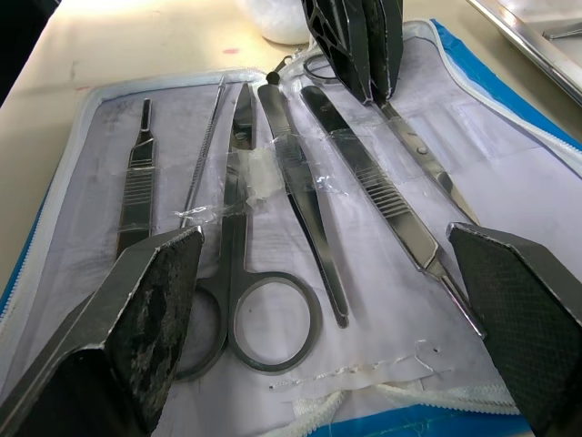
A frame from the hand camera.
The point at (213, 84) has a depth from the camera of 6.2 in.
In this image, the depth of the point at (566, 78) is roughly 5.1 in.
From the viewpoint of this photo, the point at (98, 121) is 5.8 in away.
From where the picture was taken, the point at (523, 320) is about 2.8 in away.
